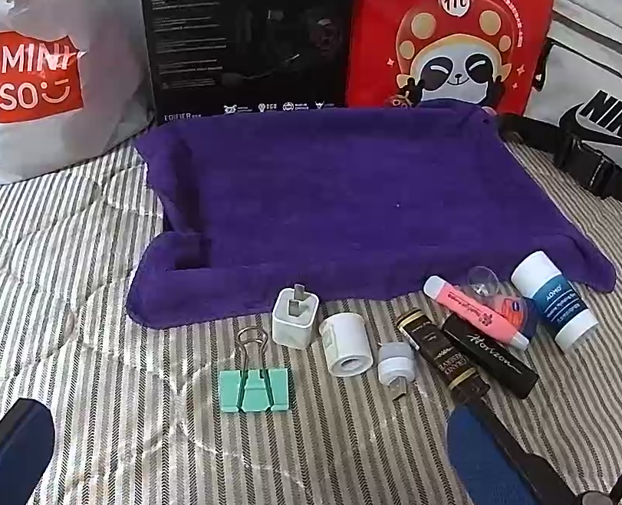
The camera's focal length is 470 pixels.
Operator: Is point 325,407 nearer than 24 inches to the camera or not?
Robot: Yep
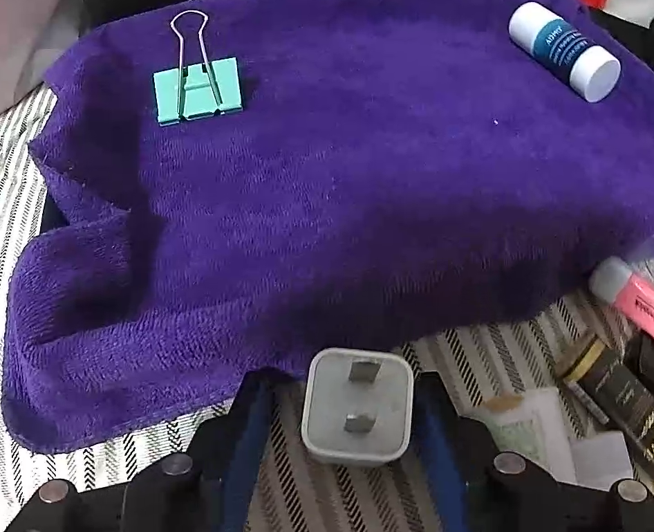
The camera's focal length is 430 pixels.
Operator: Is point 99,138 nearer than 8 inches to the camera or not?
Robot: Yep
